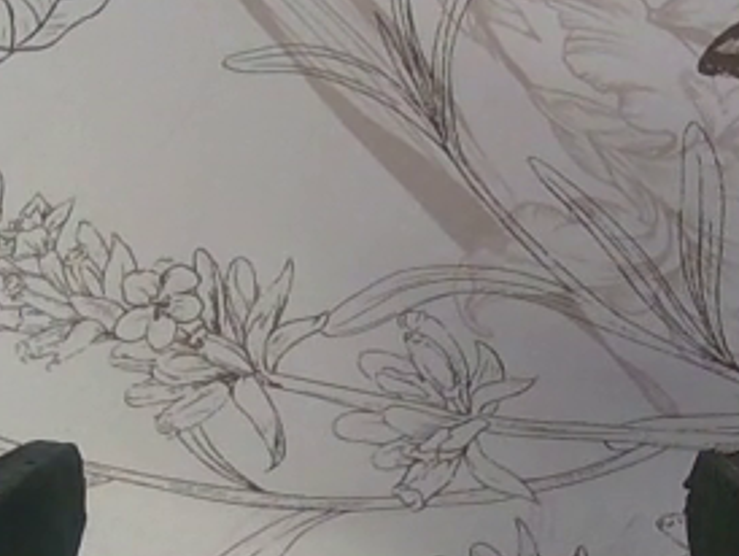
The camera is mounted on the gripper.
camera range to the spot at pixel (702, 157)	10.4 in.
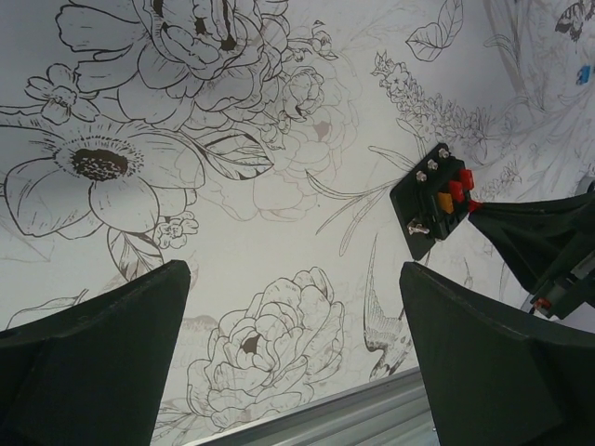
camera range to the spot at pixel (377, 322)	13.3 in.
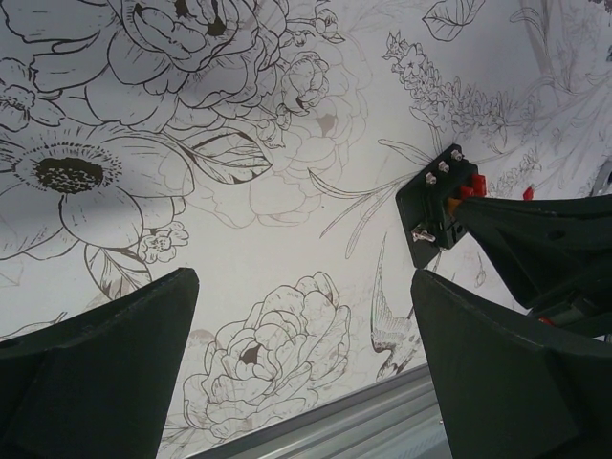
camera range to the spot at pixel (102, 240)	6.5 in.
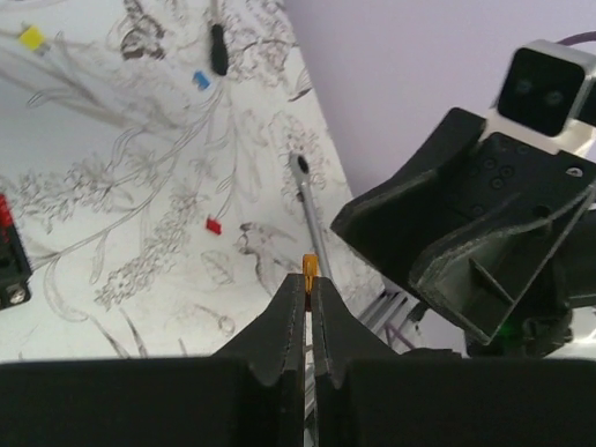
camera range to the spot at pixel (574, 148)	9.4 in.
